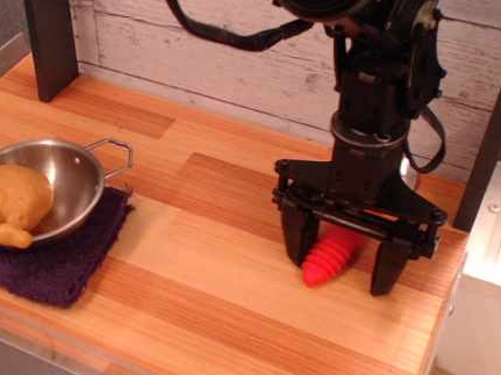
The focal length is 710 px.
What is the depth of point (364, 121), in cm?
36.7
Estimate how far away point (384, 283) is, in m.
0.424
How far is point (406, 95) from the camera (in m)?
0.349
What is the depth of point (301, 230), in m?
0.434
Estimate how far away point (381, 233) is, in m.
0.413
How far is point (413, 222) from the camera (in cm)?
40.4
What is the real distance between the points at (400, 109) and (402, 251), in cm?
8.4
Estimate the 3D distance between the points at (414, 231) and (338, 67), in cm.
10.4
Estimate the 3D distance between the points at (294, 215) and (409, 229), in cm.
6.8
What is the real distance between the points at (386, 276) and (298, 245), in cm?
5.8
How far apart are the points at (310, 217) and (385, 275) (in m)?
0.057
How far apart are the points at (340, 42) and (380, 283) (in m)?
0.151
